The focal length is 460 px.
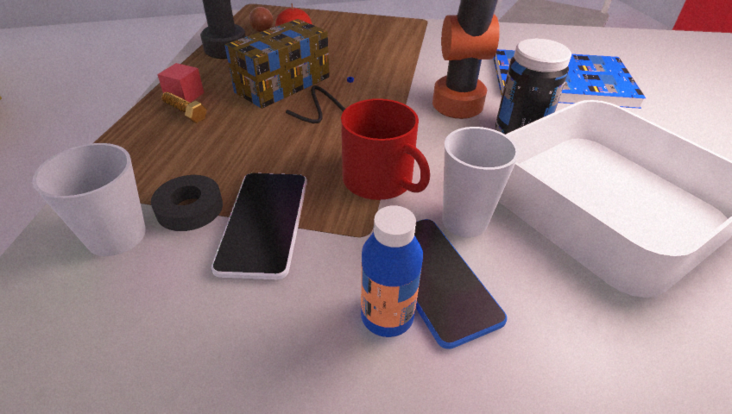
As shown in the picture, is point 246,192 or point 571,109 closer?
point 246,192

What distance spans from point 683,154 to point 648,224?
0.101m

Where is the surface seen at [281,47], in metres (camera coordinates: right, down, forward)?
(-0.116, -0.221, 0.642)

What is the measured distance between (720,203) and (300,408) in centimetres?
49.6

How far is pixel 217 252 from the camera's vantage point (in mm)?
453

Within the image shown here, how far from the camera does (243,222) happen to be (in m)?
0.483

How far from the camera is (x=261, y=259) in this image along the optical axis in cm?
44.7

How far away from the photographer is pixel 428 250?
45.9 centimetres

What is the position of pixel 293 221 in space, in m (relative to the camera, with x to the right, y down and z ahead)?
(-0.076, 0.015, 0.485)

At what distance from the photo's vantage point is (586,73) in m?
0.725

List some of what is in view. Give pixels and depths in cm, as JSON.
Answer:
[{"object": "mug", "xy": [381, 158], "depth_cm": 48.5}, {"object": "cup", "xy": [98, 210], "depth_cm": 41.1}, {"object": "box", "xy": [278, 61], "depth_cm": 64.5}]

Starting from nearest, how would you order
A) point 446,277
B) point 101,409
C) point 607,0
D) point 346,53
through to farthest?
point 101,409 → point 446,277 → point 346,53 → point 607,0

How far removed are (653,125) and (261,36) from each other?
20.59 inches

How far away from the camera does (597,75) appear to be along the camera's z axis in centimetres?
72.1

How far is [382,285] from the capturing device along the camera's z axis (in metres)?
0.350

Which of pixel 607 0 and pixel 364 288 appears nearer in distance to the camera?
pixel 364 288

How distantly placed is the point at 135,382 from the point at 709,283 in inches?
20.48

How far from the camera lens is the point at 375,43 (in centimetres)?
83.5
